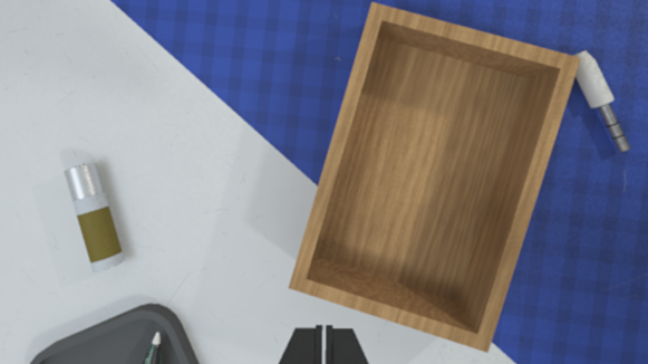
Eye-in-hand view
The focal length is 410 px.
Prompt: How much more must the gripper move forward for its fingers to be level with the plug at (600,97)?
Options: 7.9 cm | 13.8 cm | 4.5 cm
Response: 13.8 cm

Prompt: Lateral offset, tool tip to the battery at (94,217)?
Options: left: 14.0 cm | right: 14.0 cm
Response: left: 14.0 cm

Prompt: The plug at (600,97): lateral and vertical shift needed to align the TCP?
Options: right: 15.4 cm / down: 3.5 cm | left: 15.4 cm / down: 3.5 cm | right: 15.4 cm / up: 3.5 cm | left: 15.4 cm / up: 3.5 cm
Response: right: 15.4 cm / up: 3.5 cm

